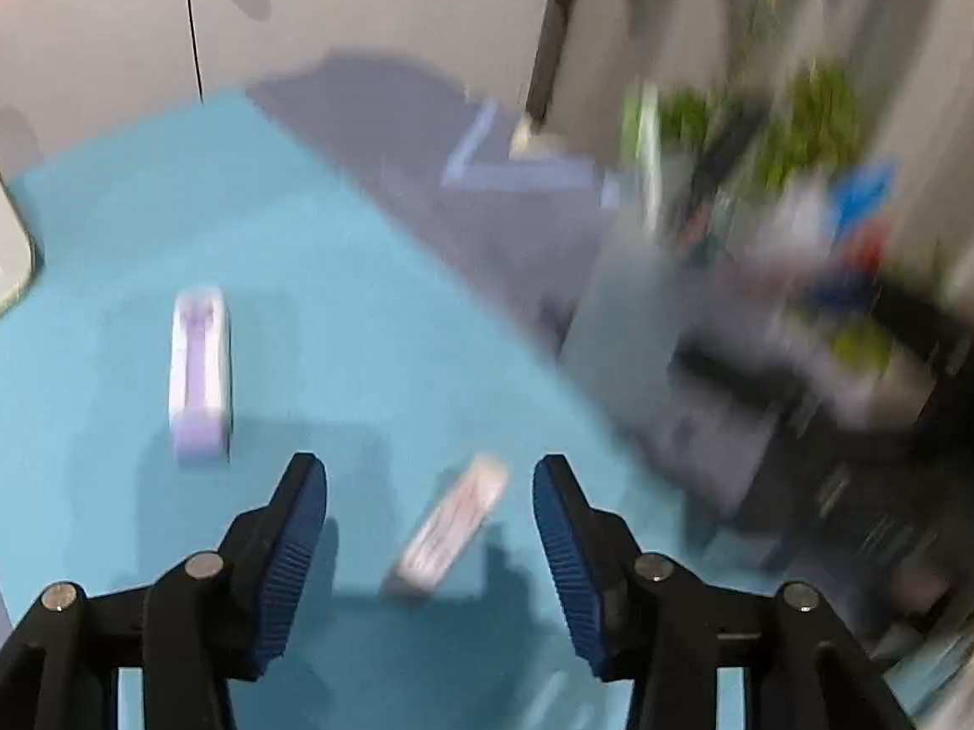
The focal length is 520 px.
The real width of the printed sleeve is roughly 1.7 cm.
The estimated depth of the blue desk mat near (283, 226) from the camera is 26.1 cm.
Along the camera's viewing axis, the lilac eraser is 18.3 cm out.
